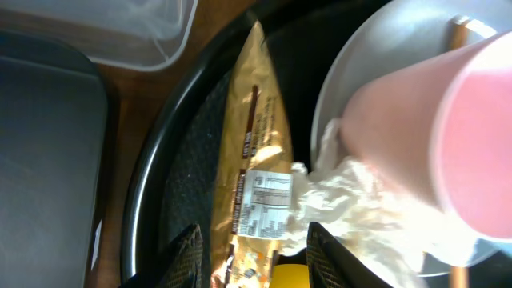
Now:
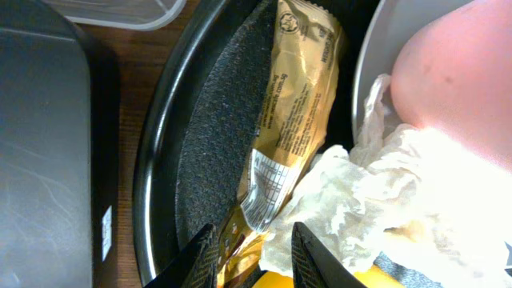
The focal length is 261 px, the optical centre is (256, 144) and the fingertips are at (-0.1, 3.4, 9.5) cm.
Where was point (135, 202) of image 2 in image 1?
[127, 210]
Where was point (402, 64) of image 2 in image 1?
[349, 112]
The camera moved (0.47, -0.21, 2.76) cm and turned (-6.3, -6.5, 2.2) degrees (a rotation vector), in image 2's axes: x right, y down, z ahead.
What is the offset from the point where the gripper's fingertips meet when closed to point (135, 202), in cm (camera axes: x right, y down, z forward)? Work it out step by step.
Same point in image 1: (127, 210)
Lens distortion: small
Without the rotation = (127, 210) rotated by (6.3, 6.5, -2.2) degrees = (166, 182)
Disparity in x = 166 - 135 = 31 px
Pixels from centre = 166 - 256 = -90 px
Depth = (focal length × move right - pixels from centre × move ahead) / disparity = (261 × 0.47 - (-90) × 2.76) / 31 = (122.67 - (-248.4)) / 31 = 371.07 / 31 = 12.0 cm
Right of the camera = (x - centre x) × depth / focal length = (135 - 256) × 12.0 / 261 = -5.6 cm
Down from the camera = (y - centre y) × depth / focal length = (202 - 144) × 12.0 / 261 = 2.7 cm
From the fingertips = (right, down, depth) - fingertips = (-5.6, 2.7, 12.0) - (-0.1, 3.4, 9.5) = (-5.5, -0.7, 2.5) cm
Between the fingers? no
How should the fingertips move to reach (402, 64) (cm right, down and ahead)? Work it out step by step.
Same point in image 1: (349, 112)
Lens distortion: small, but the parallax is too slight for a reliable depth
Depth ≈ 11.5 cm
Right of the camera = (x - centre x) × depth / focal length = (402 - 256) × 11.5 / 261 = 6.4 cm
Down from the camera = (y - centre y) × depth / focal length = (64 - 144) × 11.5 / 261 = -3.5 cm
From the fingertips = (right, down, depth) - fingertips = (6.4, -3.5, 11.5) - (-0.1, 3.4, 9.5) = (6.5, -6.9, 2.0) cm
Between the fingers? no
